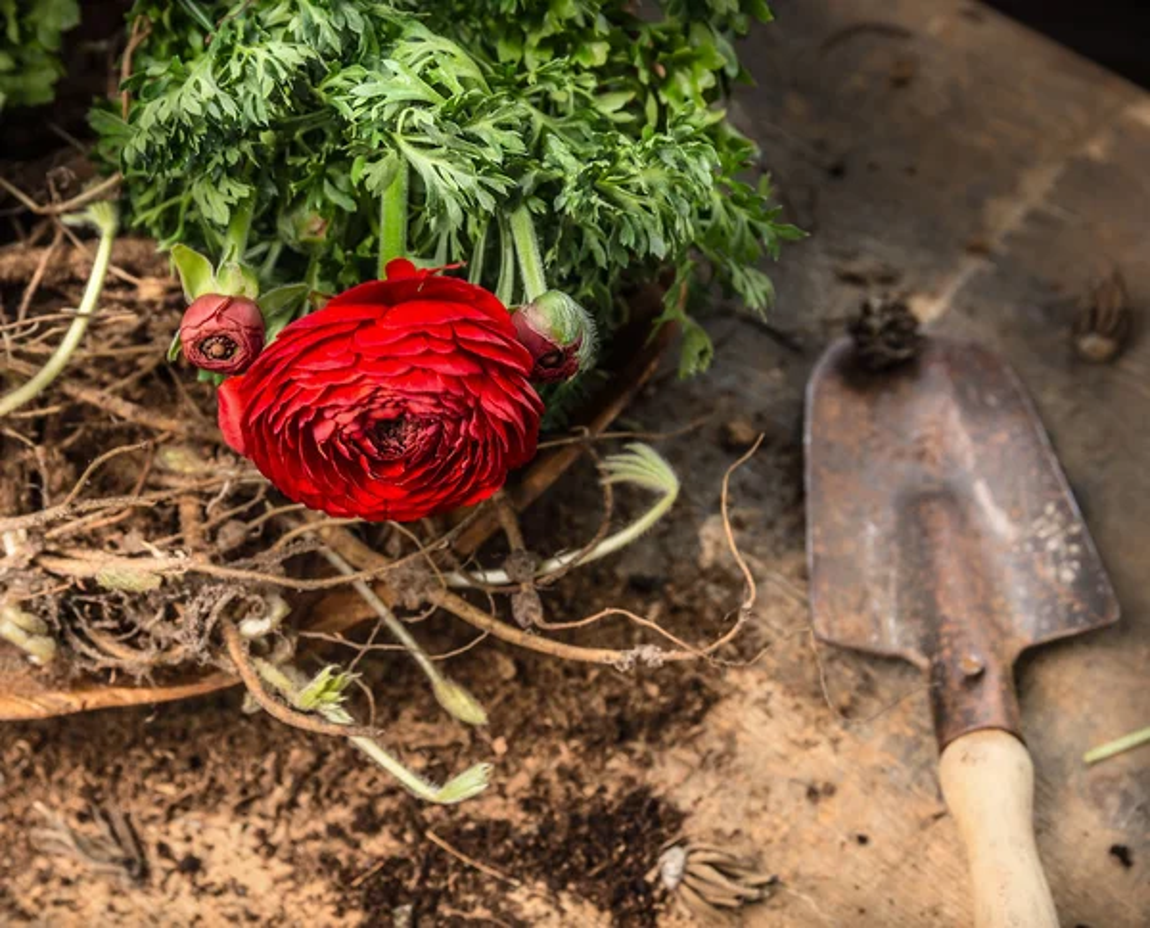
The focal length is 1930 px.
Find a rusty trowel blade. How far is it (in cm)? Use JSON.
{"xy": [943, 524], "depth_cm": 55.3}
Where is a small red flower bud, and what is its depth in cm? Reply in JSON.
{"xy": [556, 336], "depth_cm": 42.6}
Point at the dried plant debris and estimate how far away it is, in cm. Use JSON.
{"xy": [94, 846], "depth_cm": 51.3}
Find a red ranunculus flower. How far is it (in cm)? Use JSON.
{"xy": [388, 401], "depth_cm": 40.7}
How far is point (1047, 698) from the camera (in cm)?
53.2
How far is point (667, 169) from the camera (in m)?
0.449
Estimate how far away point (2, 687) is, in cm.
47.7
